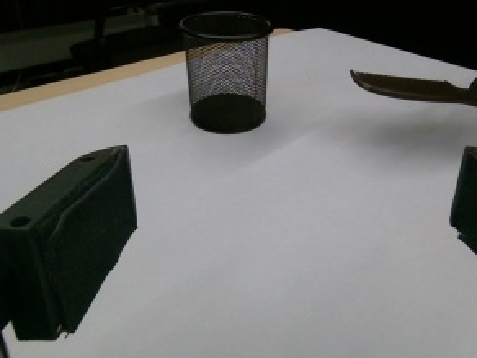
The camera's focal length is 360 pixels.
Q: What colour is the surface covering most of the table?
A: White or pale grey
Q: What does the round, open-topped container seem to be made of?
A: It seems to be made of metal mesh.
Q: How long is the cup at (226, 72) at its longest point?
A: 12.5 cm.
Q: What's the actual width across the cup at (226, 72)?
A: 7.7 cm.
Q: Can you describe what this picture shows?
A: A dark mesh container stands on a pale-covered table with a brown, knife-like object to its right, and dark gripper fingers show at the left and right edges.
